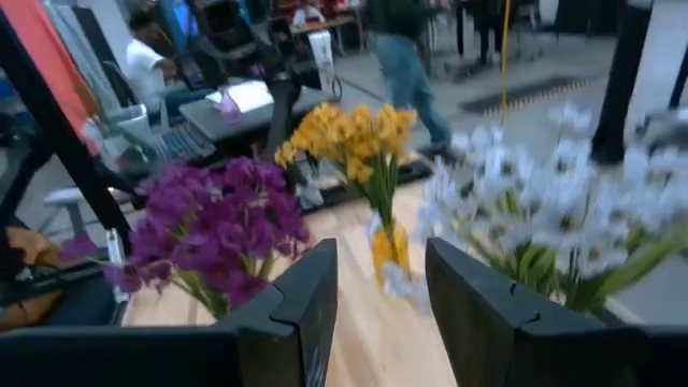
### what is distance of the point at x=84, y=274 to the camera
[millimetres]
822

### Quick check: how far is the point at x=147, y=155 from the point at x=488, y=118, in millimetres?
2810

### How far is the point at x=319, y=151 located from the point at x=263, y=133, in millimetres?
705

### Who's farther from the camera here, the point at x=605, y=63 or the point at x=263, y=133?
point at x=605, y=63

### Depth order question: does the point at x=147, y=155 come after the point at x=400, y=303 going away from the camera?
yes

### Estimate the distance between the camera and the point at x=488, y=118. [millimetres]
3142

